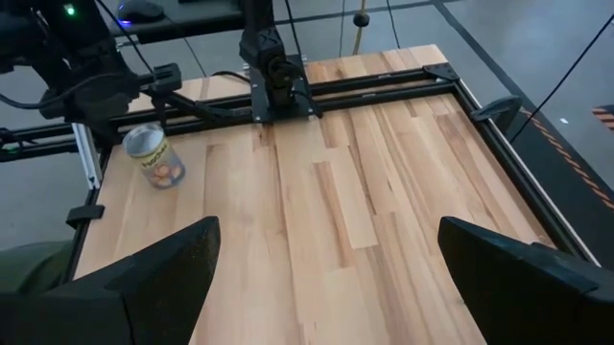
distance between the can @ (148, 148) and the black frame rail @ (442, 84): 59.0 centimeters
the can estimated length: 11.6 centimeters
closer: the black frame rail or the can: the can
